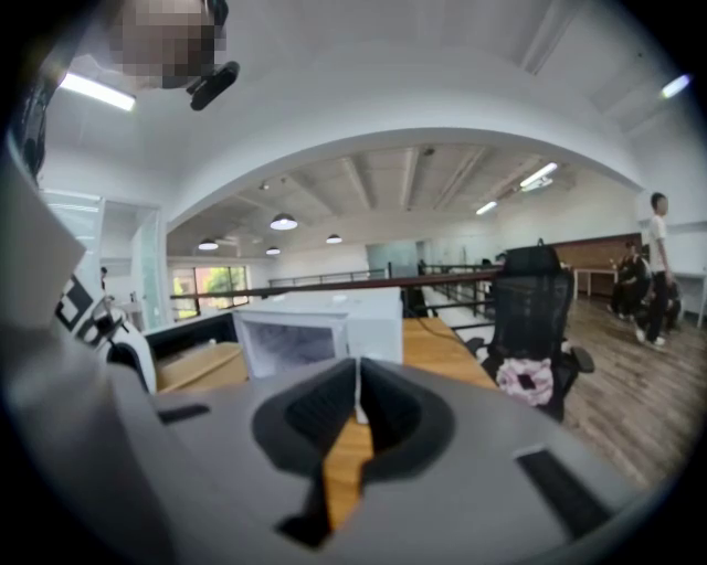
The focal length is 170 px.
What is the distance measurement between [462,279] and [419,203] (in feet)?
15.935

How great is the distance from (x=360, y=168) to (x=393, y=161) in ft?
2.626

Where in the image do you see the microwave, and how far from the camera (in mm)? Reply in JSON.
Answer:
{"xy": [322, 326], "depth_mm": 319}

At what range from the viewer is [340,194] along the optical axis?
180.60 inches

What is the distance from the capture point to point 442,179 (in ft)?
12.516

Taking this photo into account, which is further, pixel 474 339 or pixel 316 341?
pixel 474 339

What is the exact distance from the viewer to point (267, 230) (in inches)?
208.55

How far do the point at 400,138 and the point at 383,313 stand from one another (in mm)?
1501

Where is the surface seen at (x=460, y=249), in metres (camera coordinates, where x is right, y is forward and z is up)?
(3.233, 4.795, 0.842)

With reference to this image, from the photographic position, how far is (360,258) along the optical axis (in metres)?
5.454

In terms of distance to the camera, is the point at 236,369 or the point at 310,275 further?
the point at 310,275

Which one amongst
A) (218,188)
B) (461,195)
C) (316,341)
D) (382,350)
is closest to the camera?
(382,350)

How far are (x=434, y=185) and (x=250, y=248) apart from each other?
6.288 meters

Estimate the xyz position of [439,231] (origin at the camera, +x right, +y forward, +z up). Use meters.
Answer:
(2.581, 4.945, 1.455)

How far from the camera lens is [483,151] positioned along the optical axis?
7.857 ft

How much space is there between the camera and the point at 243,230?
4891 millimetres

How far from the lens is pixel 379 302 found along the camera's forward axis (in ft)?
1.152

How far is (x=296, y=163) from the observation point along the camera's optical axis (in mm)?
1323
